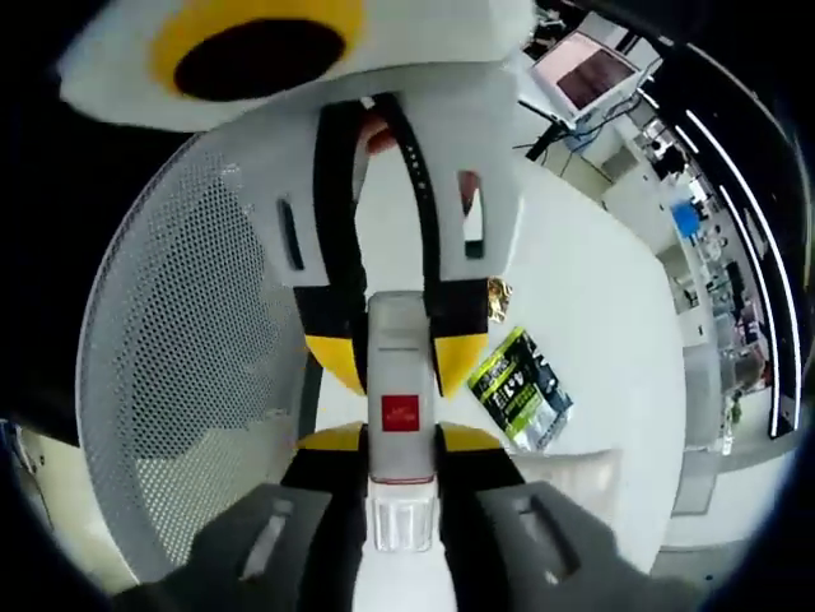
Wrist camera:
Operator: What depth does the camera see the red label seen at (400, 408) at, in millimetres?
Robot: 102
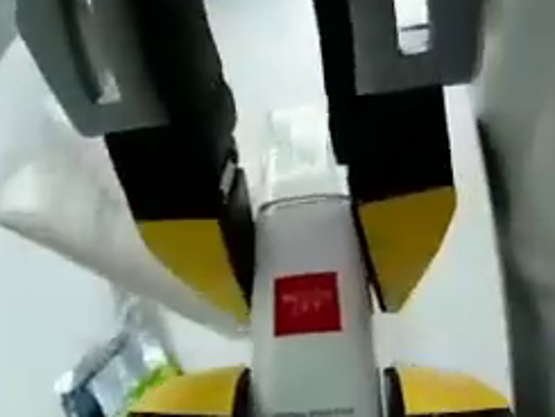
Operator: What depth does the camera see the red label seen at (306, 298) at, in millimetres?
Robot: 109
